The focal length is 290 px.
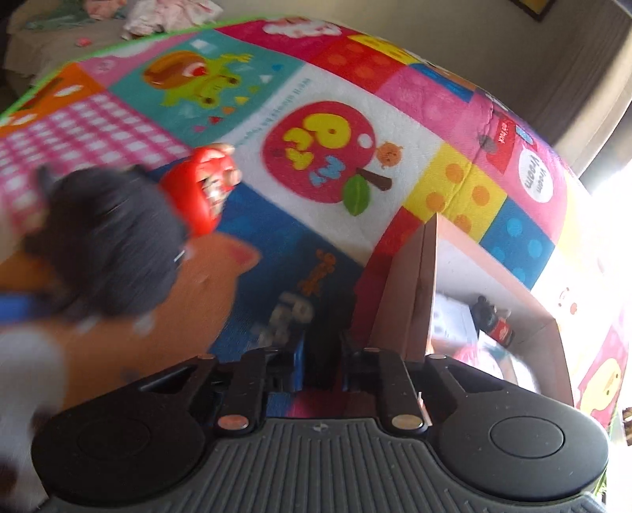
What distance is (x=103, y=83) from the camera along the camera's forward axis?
0.251m

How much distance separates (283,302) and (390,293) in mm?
85

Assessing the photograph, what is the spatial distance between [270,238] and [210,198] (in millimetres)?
65

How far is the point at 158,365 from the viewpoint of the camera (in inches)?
5.11

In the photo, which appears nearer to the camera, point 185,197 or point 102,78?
point 185,197

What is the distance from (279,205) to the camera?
0.850ft

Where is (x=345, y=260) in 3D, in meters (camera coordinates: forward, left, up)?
(0.251, -0.022, 0.006)

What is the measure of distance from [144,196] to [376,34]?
1160 mm

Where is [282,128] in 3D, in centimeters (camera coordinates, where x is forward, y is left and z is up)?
(30.1, 4.2, 15.4)

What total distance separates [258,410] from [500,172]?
0.353 m

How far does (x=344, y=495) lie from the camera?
38mm

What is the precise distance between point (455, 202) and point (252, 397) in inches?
11.79

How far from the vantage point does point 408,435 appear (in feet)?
0.178

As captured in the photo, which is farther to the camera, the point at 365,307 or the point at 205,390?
the point at 365,307

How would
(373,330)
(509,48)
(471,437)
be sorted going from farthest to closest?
(509,48)
(373,330)
(471,437)

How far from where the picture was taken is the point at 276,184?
0.275m

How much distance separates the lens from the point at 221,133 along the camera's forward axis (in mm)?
282

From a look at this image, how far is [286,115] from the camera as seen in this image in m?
0.303

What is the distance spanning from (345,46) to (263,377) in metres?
0.410

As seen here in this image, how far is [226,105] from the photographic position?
0.298 metres

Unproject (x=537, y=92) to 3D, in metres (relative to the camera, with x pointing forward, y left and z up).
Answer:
(0.634, -0.710, 0.571)

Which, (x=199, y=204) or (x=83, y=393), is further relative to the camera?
(x=199, y=204)

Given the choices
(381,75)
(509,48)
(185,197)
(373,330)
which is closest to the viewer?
(185,197)
